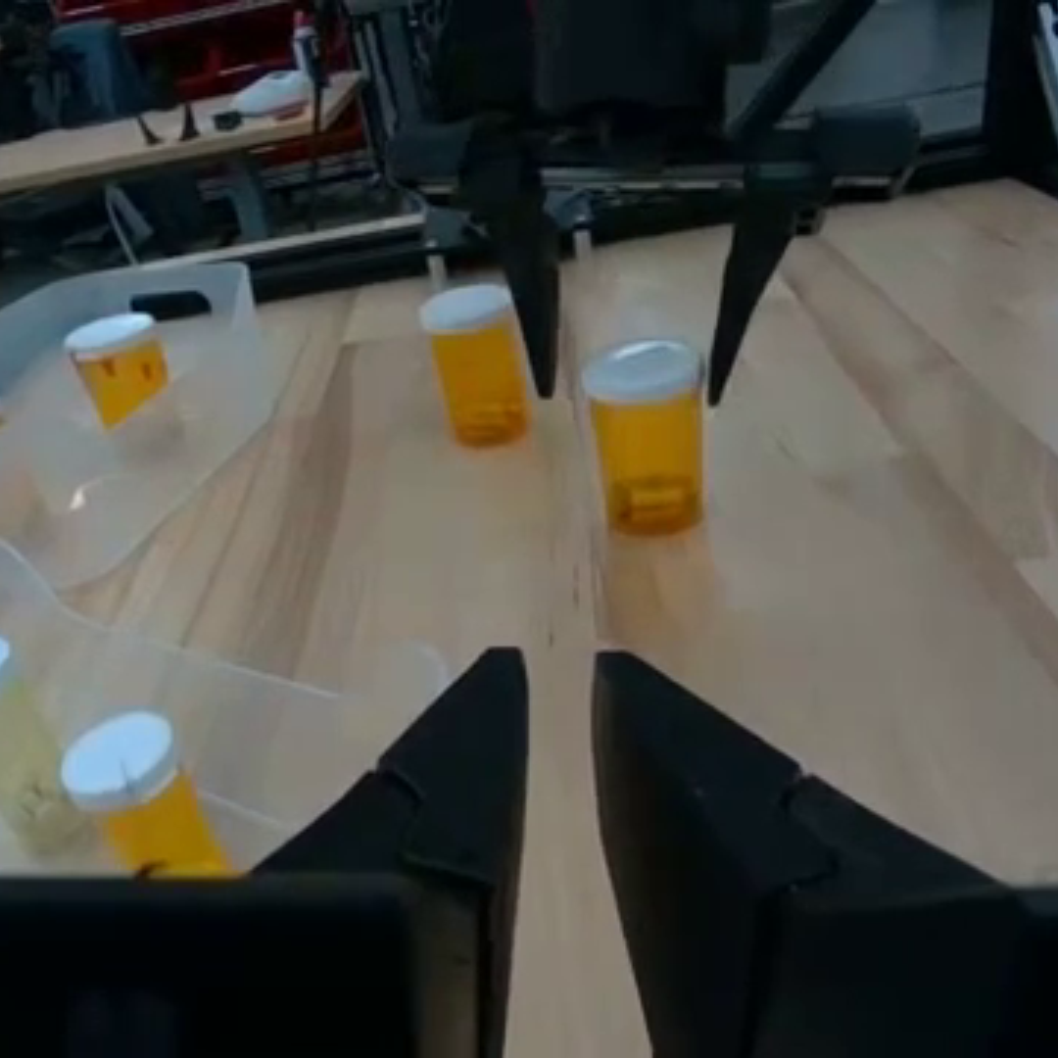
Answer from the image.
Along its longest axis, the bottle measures 7 cm.
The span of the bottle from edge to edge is 4 cm.
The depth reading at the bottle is 35 cm.
